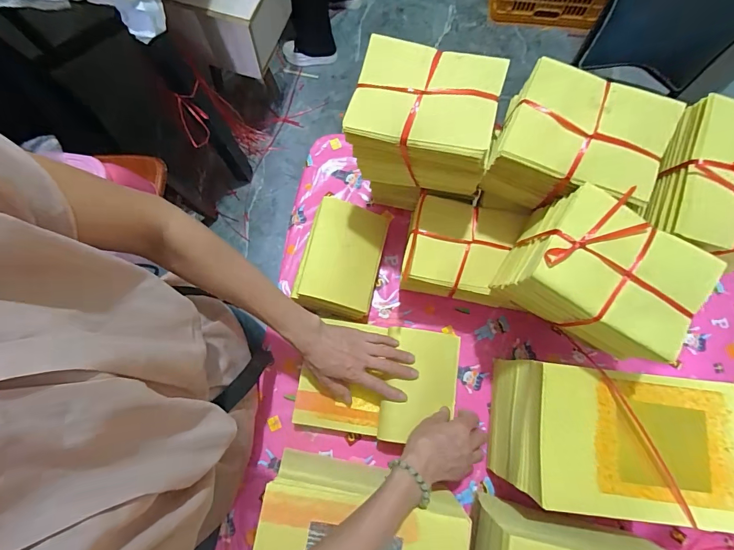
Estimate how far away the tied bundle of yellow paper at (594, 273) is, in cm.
42.8
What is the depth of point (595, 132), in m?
0.399
